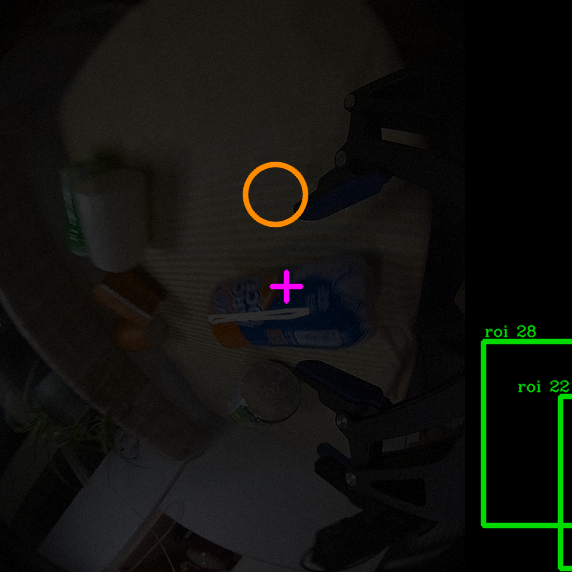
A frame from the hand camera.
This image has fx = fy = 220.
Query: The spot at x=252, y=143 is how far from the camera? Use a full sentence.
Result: The depth of the spot at x=252, y=143 is 13.5 cm.
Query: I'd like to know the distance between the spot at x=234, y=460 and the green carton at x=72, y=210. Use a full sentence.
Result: The vector from the spot at x=234, y=460 to the green carton at x=72, y=210 has a length of 70.2 cm.
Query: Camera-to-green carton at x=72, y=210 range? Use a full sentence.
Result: The distance from the camera to the green carton at x=72, y=210 comes out to 18.6 cm.
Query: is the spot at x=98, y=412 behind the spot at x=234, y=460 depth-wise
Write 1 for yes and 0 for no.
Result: 0
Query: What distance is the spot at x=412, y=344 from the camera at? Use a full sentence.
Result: Measured from the camera, the spot at x=412, y=344 is 17.5 cm away.
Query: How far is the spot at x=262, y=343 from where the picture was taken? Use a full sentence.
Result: The spot at x=262, y=343 is at a depth of 16.6 cm.
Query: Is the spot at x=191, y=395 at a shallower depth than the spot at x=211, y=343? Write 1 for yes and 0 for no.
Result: 0
